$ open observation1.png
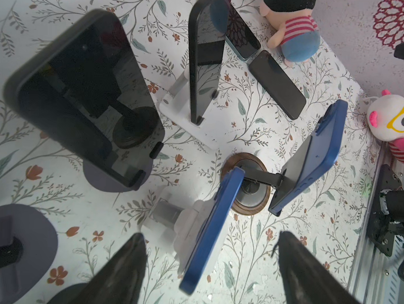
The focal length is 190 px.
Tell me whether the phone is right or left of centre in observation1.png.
Right.
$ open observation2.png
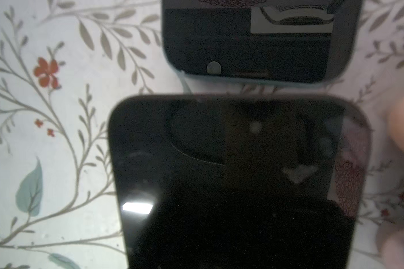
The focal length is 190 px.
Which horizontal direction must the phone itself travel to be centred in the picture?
Left.
